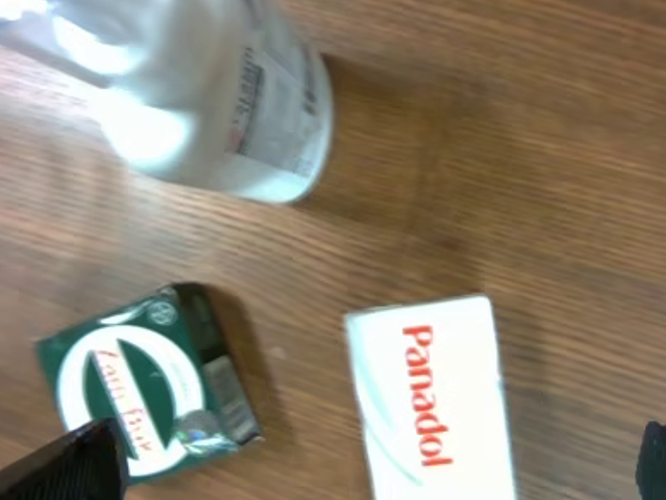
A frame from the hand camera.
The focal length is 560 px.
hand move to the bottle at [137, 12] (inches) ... 2.0 to the left, 2.7 up, 1.6 forward
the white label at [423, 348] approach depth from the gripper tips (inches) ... 3.4
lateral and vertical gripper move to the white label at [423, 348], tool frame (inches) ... 0.3 to the right, 1.5 down
